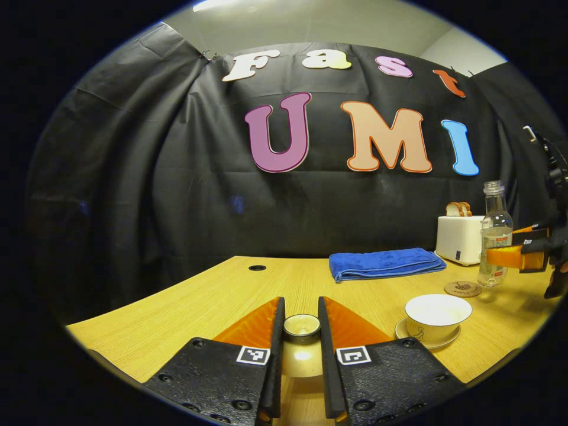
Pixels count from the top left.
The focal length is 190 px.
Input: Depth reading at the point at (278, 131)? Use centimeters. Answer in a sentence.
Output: It's 62.3 cm away.
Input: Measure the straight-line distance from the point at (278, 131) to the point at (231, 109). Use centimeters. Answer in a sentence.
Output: It's about 28.1 cm.
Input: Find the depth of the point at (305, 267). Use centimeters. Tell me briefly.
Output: Roughly 55.3 cm from the viewpoint.
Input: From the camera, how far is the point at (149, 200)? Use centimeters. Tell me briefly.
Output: 51.1 cm or so.
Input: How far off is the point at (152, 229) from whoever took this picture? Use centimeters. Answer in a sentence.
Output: Its depth is about 51.7 cm.
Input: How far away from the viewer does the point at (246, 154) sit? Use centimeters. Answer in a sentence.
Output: That's 68.3 cm.
